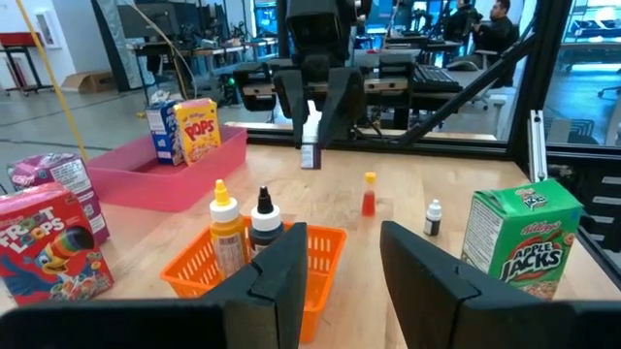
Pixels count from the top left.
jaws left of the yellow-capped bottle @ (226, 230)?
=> Nope
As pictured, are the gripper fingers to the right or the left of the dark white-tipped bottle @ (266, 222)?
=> Right
